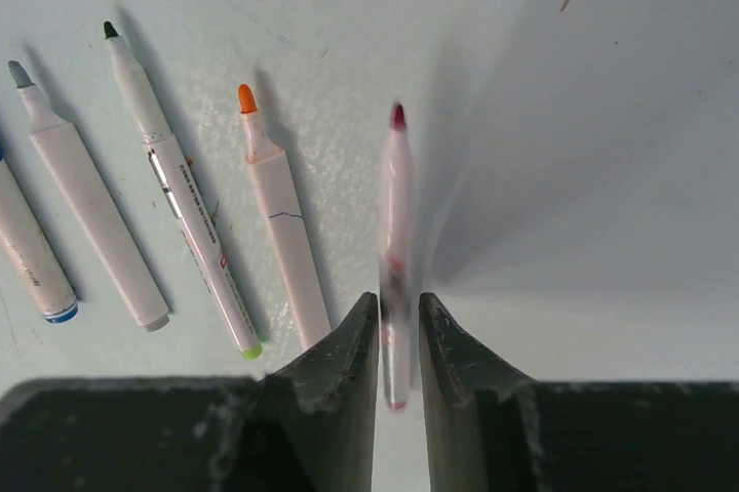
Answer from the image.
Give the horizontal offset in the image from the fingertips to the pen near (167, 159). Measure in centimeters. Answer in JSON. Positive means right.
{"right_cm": -7.2}

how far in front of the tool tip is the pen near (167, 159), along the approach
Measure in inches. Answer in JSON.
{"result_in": 1.1}

